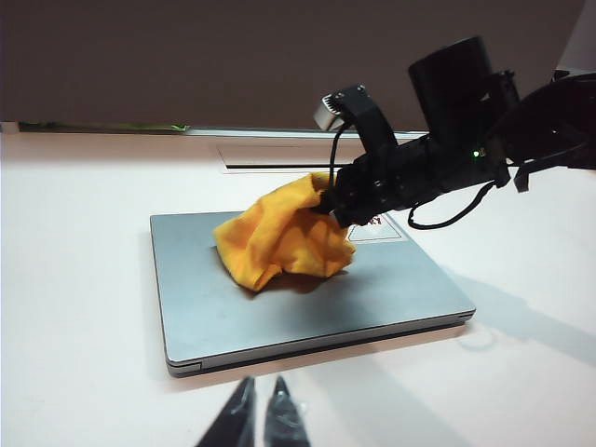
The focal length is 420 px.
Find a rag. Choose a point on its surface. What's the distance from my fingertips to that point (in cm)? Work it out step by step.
Where the fingertips would meet: at (264, 394), depth ≈ 9.5 cm
Rag: at (280, 242), depth ≈ 43.4 cm
Ahead = object depth - fingertip depth = 43.4 - 9.5 = 33.9 cm
Right of the fingertips ≈ -1.7 cm
Down from the fingertips ≈ -1.9 cm
Total distance = sqrt(ahead^2 + right^2 + down^2) = sqrt(33.9^2 + (-1.7)^2 + (-1.9)^2) = 34.0 cm
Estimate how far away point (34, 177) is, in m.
0.572
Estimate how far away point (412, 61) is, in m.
0.822
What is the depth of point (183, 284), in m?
0.416
